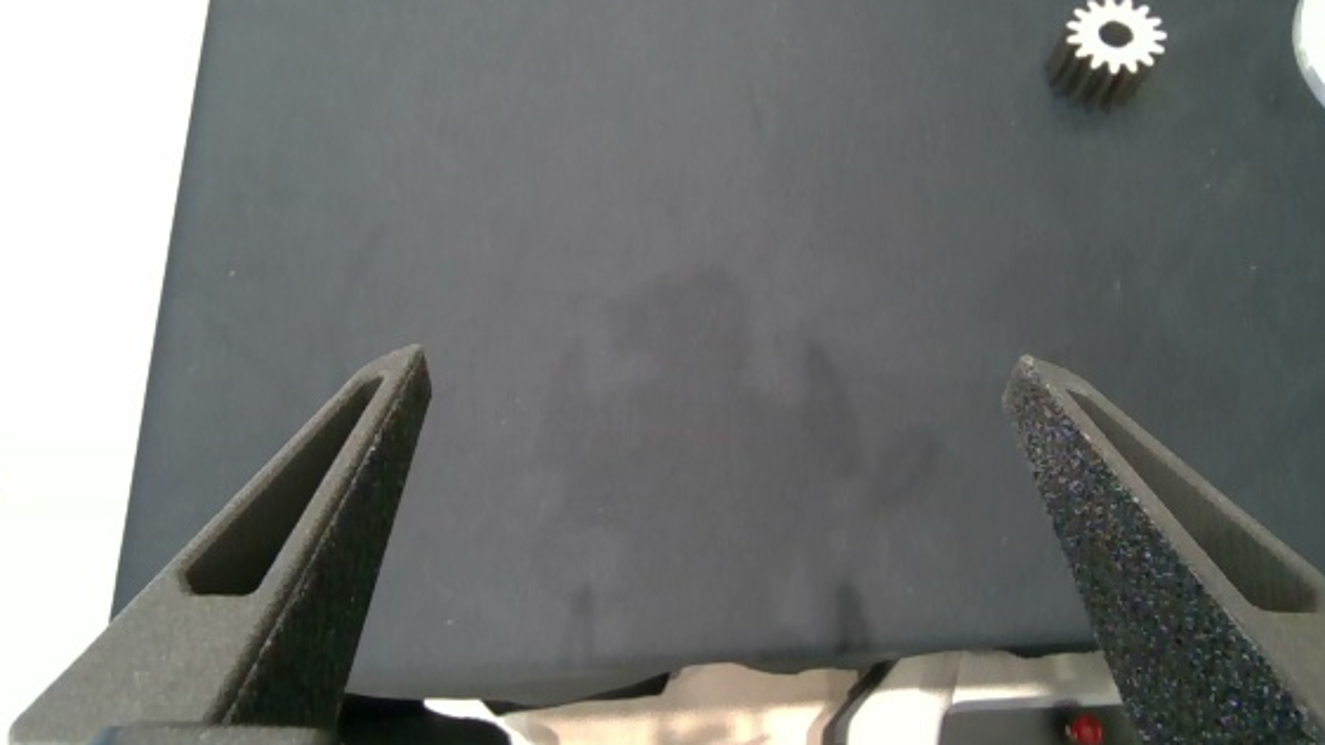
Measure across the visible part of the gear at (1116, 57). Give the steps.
Real size ~ 4.0 cm
Edges: (1069, 30), (1147, 75)
Apparent size = sqrt((1147 - 1069)**2 + (75 - 30)**2) = 90 px
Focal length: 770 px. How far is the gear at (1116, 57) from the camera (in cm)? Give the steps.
Depth = focal length * real size / apparent size = 770 * 4.0 / 90 = 34.2 cm
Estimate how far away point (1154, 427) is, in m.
0.316
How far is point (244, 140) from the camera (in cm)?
39.5
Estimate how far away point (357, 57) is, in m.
0.406
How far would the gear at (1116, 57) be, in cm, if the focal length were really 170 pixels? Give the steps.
Depth = focal length * real size / apparent size = 170 * 4.0 / 90 = 7.6 cm
